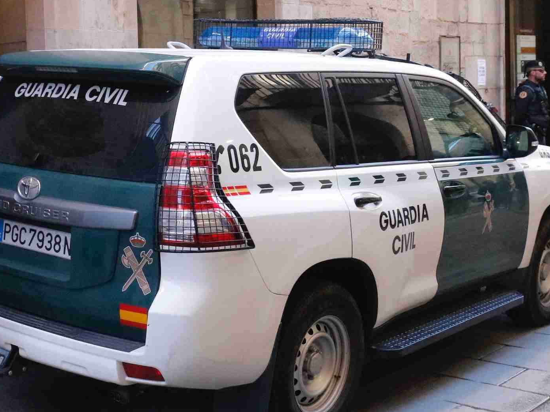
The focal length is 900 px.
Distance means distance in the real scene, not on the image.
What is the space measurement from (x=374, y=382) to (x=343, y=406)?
3.15 feet

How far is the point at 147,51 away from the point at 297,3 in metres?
5.50

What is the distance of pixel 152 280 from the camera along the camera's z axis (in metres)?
3.68

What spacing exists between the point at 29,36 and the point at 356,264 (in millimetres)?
3768

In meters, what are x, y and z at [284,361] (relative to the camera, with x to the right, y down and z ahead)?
(0.04, 0.69, 4.14)

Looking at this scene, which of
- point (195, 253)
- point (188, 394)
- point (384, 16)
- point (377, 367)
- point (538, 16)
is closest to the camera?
point (195, 253)

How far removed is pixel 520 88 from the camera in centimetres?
1289

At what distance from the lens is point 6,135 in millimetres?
4247

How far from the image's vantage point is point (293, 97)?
436 centimetres

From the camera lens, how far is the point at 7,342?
160 inches

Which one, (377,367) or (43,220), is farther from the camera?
(377,367)

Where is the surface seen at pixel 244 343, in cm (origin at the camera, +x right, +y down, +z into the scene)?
(-13, 57, 382)

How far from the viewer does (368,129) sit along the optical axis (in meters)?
4.82

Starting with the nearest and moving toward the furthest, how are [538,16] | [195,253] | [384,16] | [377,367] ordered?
[195,253] → [377,367] → [384,16] → [538,16]

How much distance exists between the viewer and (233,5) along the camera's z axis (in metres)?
9.51

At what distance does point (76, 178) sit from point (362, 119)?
165 centimetres

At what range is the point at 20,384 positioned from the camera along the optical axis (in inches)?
197

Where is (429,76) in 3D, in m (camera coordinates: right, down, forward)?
(0.93, -0.79, 5.58)

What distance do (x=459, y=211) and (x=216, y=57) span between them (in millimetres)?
1989

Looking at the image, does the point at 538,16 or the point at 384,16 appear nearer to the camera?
the point at 384,16

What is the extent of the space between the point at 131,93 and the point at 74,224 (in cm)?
63

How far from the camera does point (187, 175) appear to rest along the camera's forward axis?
3.66 metres

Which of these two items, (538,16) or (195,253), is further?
(538,16)
